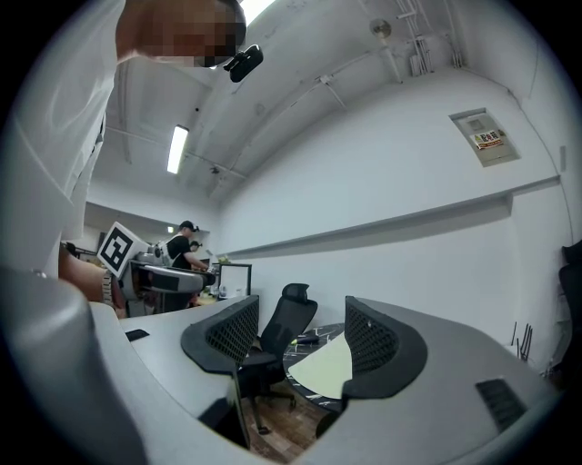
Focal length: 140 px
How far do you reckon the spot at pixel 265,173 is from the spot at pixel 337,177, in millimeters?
roughly 1516 mm

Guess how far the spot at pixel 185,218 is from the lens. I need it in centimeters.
roughly 304.3 cm

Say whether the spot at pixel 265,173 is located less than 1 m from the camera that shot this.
nope

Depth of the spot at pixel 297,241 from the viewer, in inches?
roughly 63.2 in

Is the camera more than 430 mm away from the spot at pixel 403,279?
yep

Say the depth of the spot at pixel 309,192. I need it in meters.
roughly 1.477 m

